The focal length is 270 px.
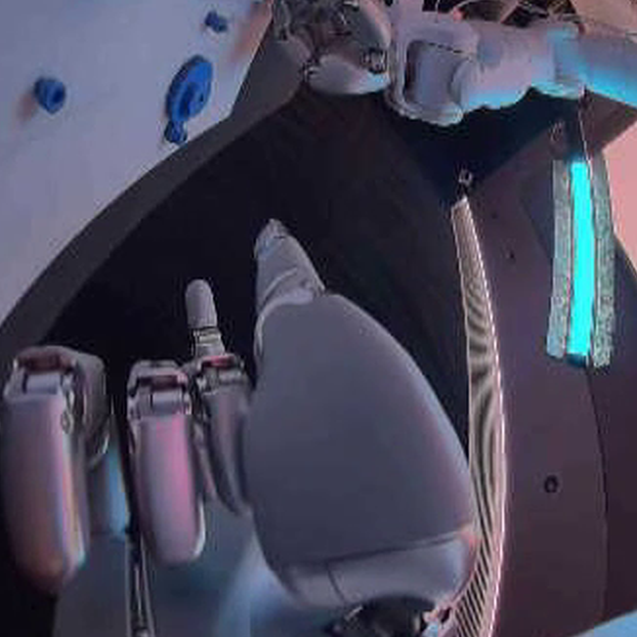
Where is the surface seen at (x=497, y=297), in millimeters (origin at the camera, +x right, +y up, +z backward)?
(1364, 135, -1788)

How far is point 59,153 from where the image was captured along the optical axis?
10.1cm

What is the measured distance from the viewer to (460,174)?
2.524 meters

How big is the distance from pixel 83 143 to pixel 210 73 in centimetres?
14.3

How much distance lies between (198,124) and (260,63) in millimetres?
152

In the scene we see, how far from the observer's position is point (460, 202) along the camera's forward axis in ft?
8.468

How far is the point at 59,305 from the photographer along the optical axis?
0.635ft

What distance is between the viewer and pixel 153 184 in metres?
0.283

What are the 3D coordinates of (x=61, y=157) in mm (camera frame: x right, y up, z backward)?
(-160, 88, -104)

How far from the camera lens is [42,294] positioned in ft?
0.513

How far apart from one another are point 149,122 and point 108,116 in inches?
2.43

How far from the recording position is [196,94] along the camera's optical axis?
20.1 centimetres

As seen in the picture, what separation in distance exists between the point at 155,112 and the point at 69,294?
0.183 meters

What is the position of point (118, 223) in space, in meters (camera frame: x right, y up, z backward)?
(-0.235, 0.096, -0.248)

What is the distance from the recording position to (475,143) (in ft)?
8.024

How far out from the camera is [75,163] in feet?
0.397
